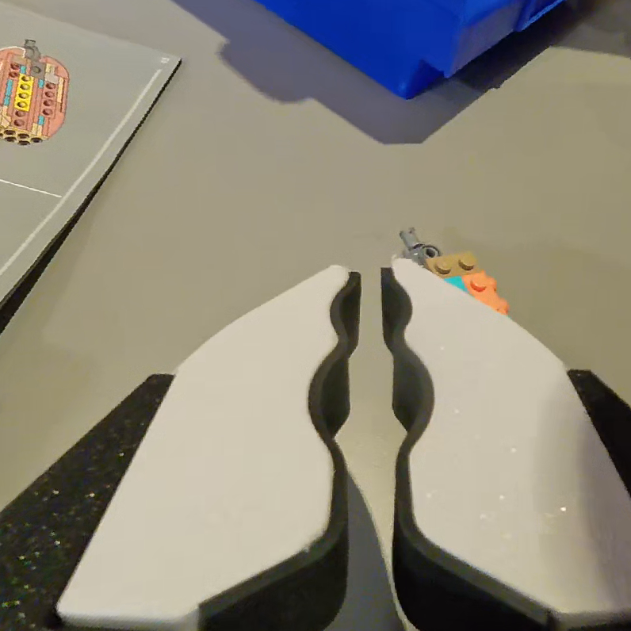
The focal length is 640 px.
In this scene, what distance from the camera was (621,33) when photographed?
0.355 m

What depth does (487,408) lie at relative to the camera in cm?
8.7

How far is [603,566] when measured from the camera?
65 mm

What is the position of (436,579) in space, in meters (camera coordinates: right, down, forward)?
(0.014, 0.029, 0.069)

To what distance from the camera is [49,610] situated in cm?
6.7

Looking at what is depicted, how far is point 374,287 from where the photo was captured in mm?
225

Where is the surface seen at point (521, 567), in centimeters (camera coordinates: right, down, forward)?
(2.2, 2.7, 6.6)

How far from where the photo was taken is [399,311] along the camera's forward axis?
11.4cm

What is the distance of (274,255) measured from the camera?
0.749 feet

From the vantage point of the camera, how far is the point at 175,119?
261mm

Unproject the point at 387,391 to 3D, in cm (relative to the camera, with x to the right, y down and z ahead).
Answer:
(2.5, 2.4, 20.3)

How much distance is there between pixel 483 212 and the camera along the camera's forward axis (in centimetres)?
25.5
